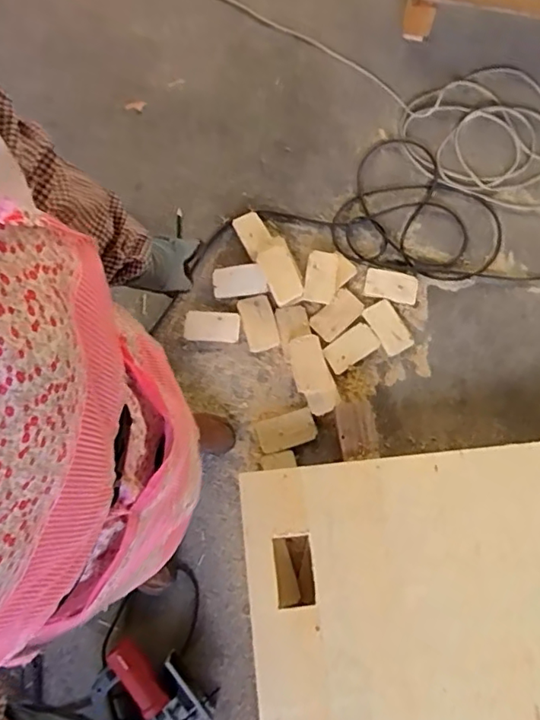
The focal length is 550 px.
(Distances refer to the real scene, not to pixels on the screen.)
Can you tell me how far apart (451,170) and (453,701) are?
1277mm

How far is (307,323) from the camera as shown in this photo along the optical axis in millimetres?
1392

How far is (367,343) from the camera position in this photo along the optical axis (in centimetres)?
138.0

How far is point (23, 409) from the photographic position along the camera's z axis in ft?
0.80

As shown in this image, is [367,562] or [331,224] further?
[331,224]

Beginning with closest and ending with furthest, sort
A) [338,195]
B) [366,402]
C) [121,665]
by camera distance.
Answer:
[121,665], [366,402], [338,195]

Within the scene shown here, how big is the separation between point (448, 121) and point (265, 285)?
2.352 ft

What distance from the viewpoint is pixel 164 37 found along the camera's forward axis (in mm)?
1575

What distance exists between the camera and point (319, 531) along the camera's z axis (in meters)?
1.20

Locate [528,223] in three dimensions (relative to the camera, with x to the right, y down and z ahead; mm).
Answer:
(699, -369, 1475)

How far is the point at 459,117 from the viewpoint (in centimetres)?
153.2

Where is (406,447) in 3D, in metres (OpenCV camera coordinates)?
(0.329, 0.210, 1.318)

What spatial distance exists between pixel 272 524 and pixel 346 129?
107.1 cm

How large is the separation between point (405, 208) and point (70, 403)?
4.459 feet

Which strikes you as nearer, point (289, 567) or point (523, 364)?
point (289, 567)

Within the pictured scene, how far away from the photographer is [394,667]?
3.601ft

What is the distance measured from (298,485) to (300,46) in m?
1.24

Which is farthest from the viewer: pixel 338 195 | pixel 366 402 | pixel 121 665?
pixel 338 195

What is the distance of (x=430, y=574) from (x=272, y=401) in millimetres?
528

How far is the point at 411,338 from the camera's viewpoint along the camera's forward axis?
138.0cm

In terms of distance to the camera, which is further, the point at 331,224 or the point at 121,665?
the point at 331,224

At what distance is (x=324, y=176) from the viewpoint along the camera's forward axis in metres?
1.50

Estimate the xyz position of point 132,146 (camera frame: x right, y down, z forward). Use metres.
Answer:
(-0.375, -0.582, 1.491)
